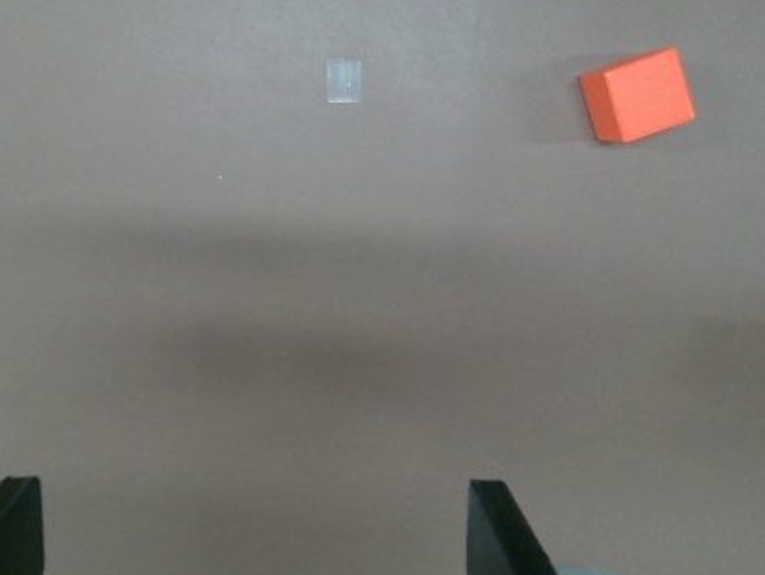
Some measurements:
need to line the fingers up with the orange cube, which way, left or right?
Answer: right
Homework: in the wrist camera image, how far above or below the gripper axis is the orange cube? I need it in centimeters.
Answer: 11.6 cm up
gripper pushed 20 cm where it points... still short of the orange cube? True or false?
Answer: true
